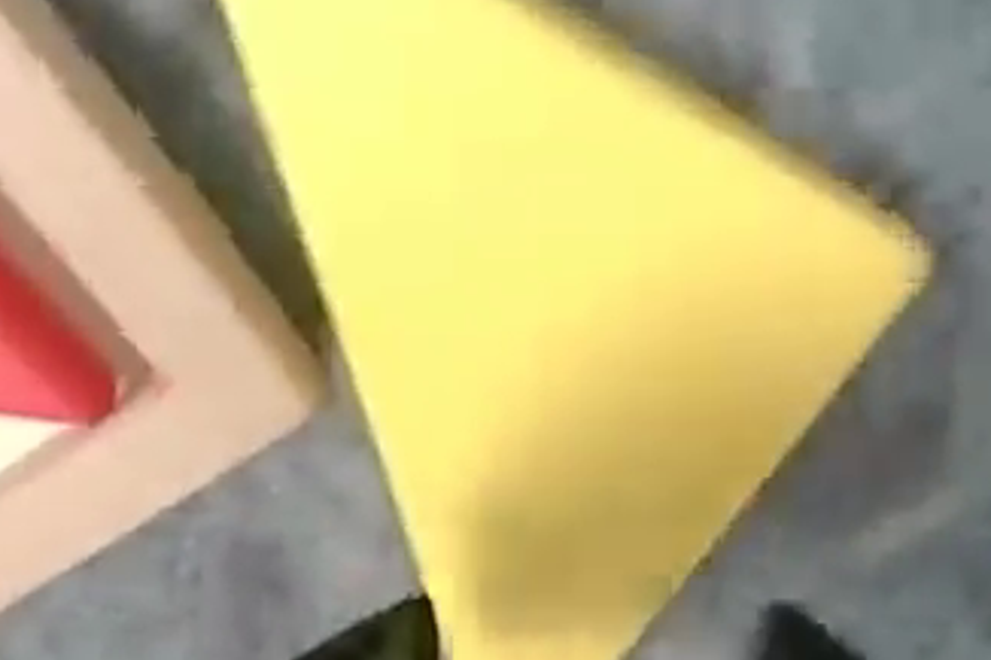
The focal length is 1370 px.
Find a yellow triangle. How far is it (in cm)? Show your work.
Position in the image: (527, 281)
Opposite edges: (322, 296), (766, 138)
Size in pixels = sqrt((766 - 322)^2 + (296 - 138)^2) = 471 px
Actual size: about 3.9 cm
Distance = focal length * actual size / size in pixels = 1370 * 3.9 / 471 = 11.3 cm
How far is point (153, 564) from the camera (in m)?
0.140
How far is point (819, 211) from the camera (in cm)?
11.1
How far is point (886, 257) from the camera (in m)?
0.112
